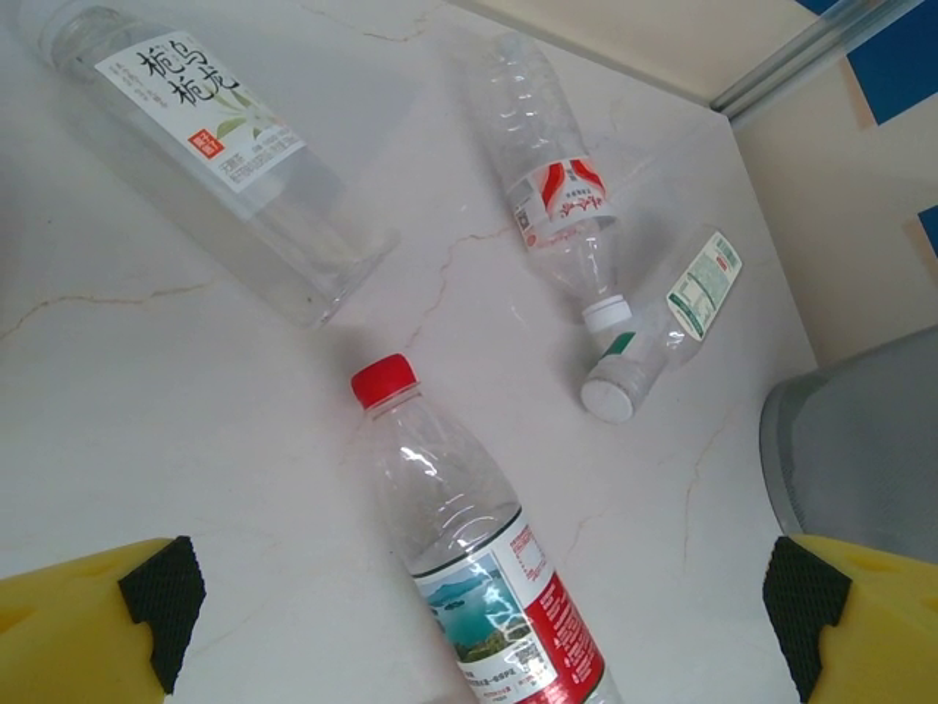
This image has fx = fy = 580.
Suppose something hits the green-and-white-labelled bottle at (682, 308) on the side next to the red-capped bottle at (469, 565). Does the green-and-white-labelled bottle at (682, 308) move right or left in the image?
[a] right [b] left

a

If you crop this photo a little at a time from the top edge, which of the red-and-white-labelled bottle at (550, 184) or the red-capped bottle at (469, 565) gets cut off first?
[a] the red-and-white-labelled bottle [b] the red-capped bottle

a

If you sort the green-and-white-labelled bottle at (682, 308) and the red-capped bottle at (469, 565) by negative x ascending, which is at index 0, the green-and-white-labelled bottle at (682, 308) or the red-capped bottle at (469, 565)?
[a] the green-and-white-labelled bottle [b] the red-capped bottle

a

